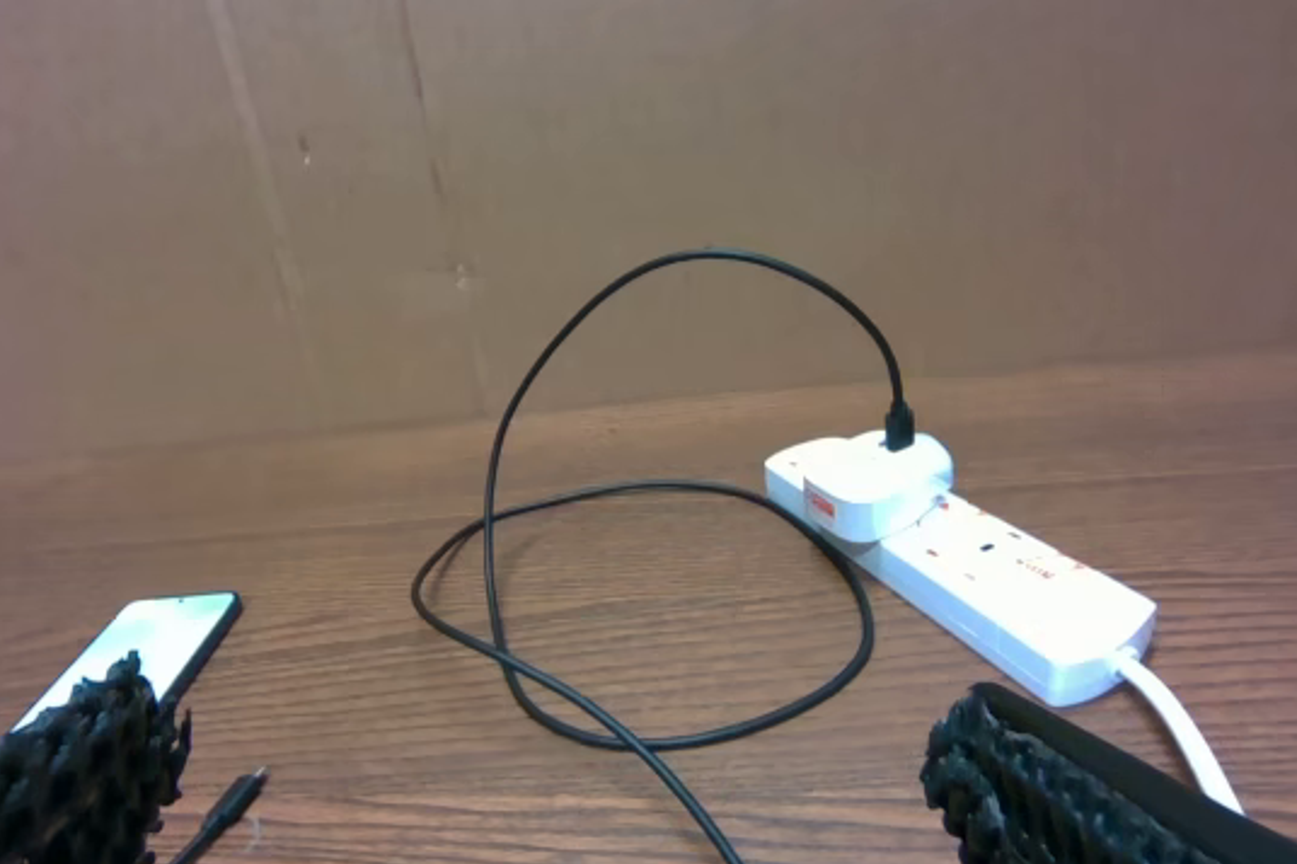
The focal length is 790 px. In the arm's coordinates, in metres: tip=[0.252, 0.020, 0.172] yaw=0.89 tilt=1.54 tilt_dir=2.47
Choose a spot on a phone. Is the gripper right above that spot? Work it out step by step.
Phone: pixel (170, 628)
Spot straight below the gripper: below the picture
Offset right in the picture ≈ -0.257 m
Offset up in the picture ≈ 0.269 m
Picture right, in the arm's axes = (cos(yaw), sin(yaw)) = (cos(0.89), sin(0.89)) = (0.629, 0.777)
Picture up, in the arm's axes = (-sin(yaw), cos(yaw)) = (-0.777, 0.629)
Move = offset right × picture right + offset up × picture up = -0.257 × (0.629, 0.777) + 0.269 × (-0.777, 0.629) = (-0.371, -0.030) m
Target = tip + move = (0.252, 0.020) + (-0.371, -0.030) = (-0.119, -0.010) m
Length of the move = √((-0.371)² + (-0.030)²) = 0.372 m
Lined up (within 0.02 m)? 0.372 ≥ 0.02, so no
